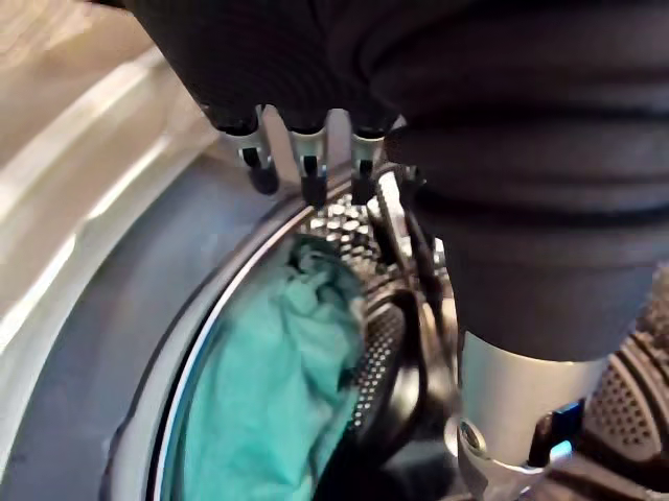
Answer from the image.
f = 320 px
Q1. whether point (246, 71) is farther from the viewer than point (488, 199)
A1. Yes

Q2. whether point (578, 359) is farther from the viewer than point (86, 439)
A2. No

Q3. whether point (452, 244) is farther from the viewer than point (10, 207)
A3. No

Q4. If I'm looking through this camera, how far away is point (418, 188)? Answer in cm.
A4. 6.9

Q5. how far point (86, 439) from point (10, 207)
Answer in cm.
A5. 10.1

